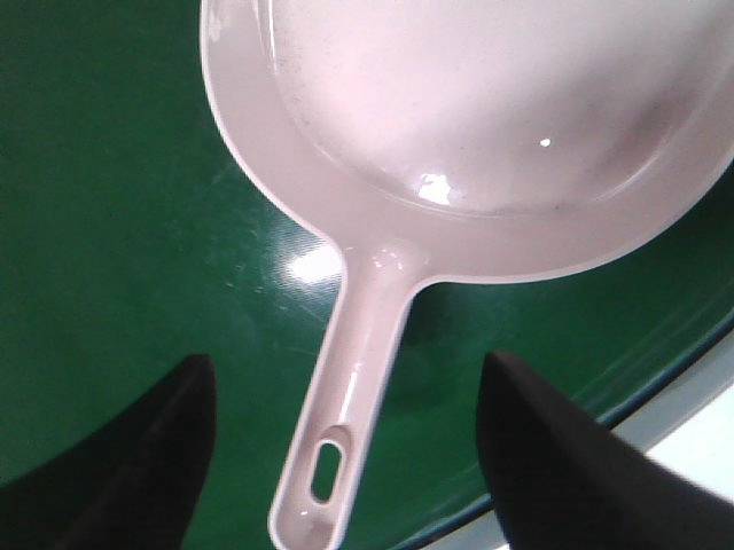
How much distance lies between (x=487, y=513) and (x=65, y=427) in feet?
0.946

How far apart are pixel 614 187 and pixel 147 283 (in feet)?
0.860

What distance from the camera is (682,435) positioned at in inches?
8.72

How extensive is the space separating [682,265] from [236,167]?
0.222 metres

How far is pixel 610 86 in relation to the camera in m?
0.241

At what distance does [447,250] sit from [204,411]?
14.4 cm

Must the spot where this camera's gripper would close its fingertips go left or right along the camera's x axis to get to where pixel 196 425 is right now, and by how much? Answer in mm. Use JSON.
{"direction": "left", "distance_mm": 28}

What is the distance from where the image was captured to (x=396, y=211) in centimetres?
26.2

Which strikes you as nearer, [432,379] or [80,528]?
[80,528]

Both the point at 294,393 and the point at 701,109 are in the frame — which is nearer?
the point at 701,109

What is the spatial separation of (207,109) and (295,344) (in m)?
0.138

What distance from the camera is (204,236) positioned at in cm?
32.6

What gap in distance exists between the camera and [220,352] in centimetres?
34.1

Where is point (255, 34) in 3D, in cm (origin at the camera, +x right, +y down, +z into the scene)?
(-4.5, -10.2, 27.0)

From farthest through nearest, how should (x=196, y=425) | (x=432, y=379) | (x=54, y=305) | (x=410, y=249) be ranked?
(x=54, y=305)
(x=432, y=379)
(x=410, y=249)
(x=196, y=425)

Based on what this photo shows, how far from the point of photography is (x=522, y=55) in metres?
0.249

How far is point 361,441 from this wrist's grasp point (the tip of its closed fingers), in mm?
111

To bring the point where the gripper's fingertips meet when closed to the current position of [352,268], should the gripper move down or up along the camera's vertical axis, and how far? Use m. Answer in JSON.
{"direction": "up", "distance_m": 0.023}

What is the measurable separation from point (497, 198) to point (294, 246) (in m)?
0.111

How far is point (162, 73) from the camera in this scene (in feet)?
1.018

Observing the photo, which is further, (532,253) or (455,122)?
(455,122)

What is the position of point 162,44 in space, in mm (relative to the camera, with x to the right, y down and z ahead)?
(-100, -110, 306)

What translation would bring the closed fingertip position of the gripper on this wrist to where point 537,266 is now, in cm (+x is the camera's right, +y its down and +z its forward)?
(6.6, -2.4, 8.2)

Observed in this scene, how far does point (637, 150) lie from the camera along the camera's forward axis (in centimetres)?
23.9

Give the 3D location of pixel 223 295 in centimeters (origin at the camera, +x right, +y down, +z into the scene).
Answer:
(-7.4, 2.6, 33.2)

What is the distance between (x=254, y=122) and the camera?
25.5 centimetres

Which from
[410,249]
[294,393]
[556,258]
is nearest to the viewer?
[556,258]
